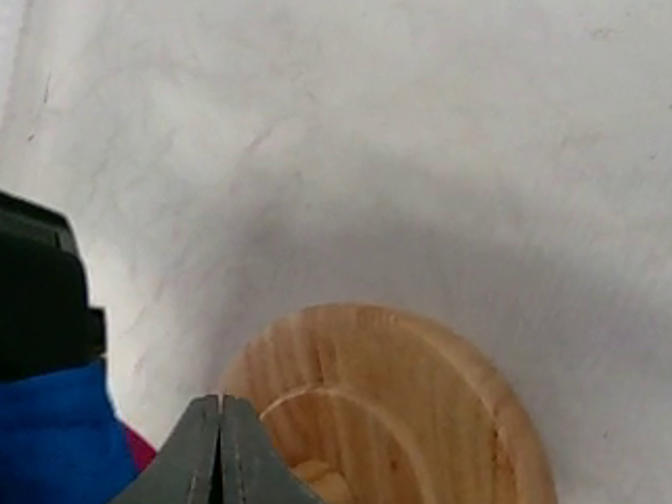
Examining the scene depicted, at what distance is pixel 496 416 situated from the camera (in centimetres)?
26.4

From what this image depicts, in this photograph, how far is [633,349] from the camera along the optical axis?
0.868 ft

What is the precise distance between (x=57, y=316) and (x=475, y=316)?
0.177m

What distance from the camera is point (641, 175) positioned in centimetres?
27.0

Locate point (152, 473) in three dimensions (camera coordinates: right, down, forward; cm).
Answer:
(-2.3, 2.8, 10.1)

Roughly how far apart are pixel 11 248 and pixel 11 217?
0.012 m

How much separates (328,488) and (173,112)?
8.50 inches

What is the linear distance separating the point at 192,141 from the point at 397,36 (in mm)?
120

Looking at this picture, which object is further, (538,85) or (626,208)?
(538,85)

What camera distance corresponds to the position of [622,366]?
0.872 ft

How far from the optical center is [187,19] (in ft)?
1.354

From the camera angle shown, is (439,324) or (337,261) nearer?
(439,324)

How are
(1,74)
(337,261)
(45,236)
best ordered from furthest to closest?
(1,74) > (337,261) > (45,236)

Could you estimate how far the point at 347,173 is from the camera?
13.36 inches

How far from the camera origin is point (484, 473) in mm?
264

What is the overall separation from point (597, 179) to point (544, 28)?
5.7 centimetres

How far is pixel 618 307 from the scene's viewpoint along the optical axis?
269mm

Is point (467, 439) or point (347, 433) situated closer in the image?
point (467, 439)

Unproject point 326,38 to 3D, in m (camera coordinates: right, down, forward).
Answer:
(-0.005, -0.089, 0.355)

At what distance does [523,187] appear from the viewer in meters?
0.293

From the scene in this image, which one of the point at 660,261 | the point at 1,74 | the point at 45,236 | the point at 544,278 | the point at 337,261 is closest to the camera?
the point at 45,236

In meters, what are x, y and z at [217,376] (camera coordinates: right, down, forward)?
(-0.055, 0.058, 0.373)

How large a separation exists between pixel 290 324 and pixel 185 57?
0.165m
